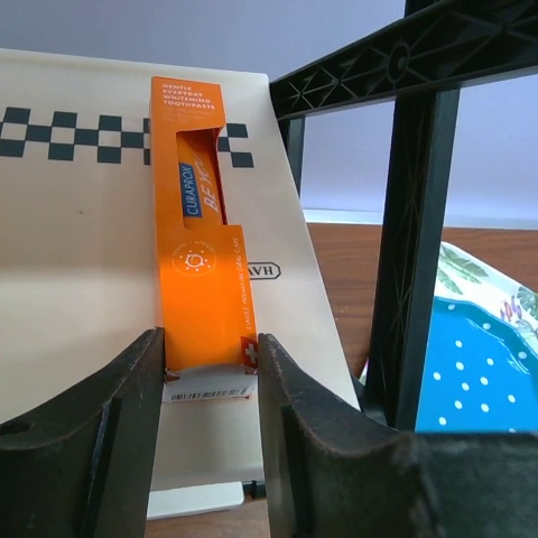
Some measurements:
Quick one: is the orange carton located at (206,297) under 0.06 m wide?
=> Yes.
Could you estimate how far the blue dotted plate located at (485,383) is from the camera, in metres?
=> Its depth is about 0.450 m.
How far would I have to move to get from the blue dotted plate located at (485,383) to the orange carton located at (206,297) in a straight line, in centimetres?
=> Best guess: 41.6 cm.
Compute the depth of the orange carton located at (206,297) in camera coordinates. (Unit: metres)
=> The depth is 0.152 m.
